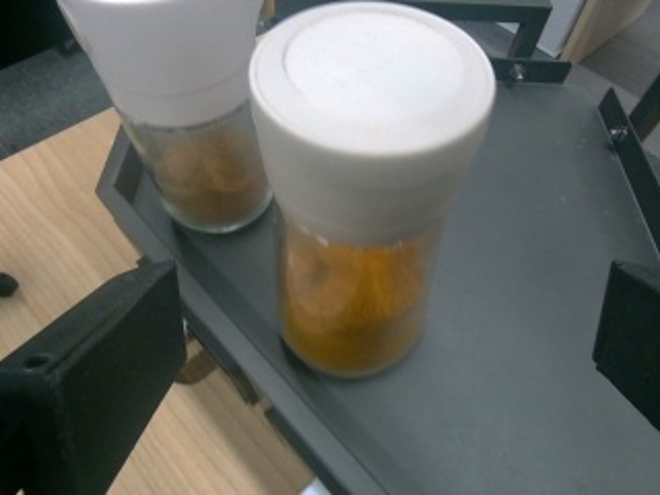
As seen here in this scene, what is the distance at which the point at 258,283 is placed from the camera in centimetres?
20.7

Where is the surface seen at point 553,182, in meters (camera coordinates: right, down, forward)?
(0.119, -0.034, 0.233)

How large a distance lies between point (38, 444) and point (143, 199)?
0.188 meters

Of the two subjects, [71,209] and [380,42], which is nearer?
[380,42]

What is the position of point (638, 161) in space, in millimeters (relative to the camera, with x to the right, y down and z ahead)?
(161, -45, 225)

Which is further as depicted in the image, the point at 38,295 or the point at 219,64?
the point at 38,295

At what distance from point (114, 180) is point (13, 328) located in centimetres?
18.2

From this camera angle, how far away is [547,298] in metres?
0.199

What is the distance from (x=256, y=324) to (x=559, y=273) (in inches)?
5.56

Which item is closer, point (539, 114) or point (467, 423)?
point (467, 423)

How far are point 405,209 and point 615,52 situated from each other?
1770 millimetres

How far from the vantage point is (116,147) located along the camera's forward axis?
230 mm

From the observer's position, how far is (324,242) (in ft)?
0.367

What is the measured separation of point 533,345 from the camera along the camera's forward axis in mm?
188

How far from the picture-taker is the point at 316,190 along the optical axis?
95mm

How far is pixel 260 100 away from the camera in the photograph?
3.40 inches

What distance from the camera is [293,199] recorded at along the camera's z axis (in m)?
0.100

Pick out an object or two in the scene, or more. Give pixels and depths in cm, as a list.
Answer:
- brown-spice jar (192, 114): 15.1 cm
- dark grey metal tray (543, 310): 19.6 cm
